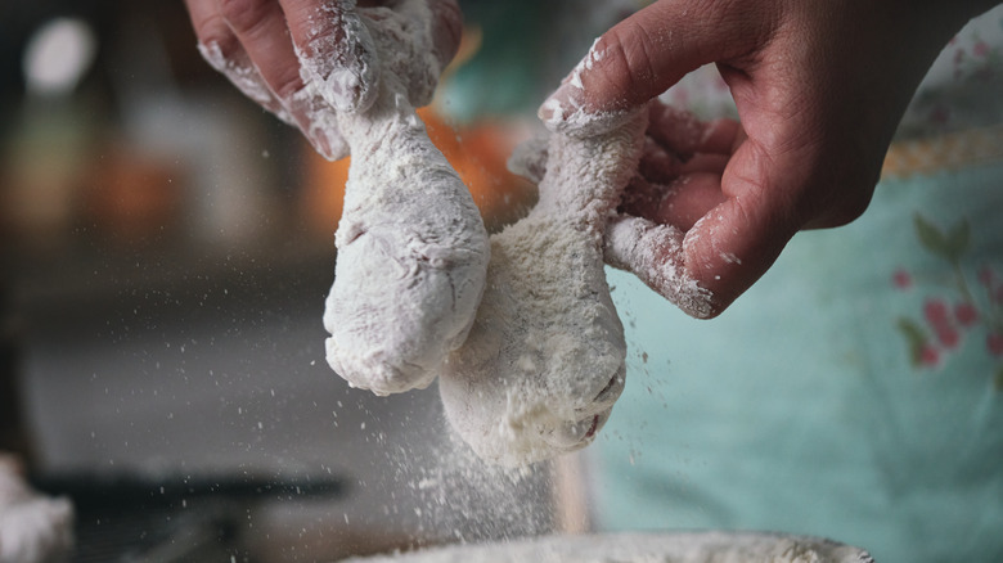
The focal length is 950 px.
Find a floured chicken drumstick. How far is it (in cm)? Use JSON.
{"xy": [548, 314], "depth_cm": 25.7}
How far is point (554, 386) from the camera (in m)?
0.248
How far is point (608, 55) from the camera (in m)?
0.252
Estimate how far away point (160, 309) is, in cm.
35.3
